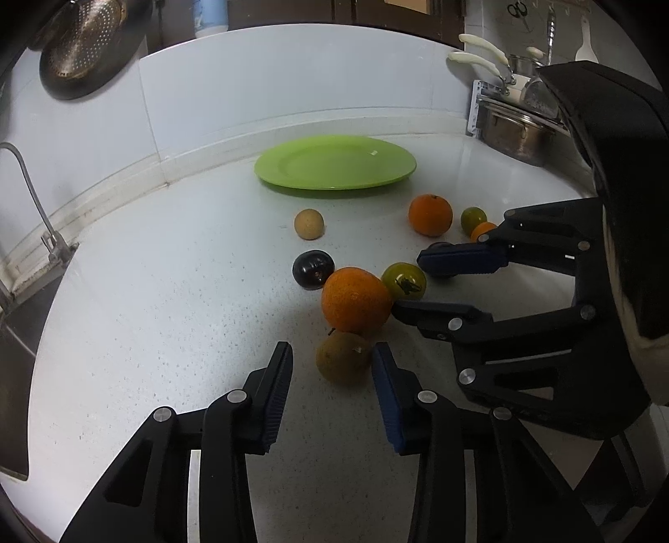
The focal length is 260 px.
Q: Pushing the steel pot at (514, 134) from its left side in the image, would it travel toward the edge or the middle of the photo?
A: the edge
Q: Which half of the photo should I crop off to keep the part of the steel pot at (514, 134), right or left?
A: left
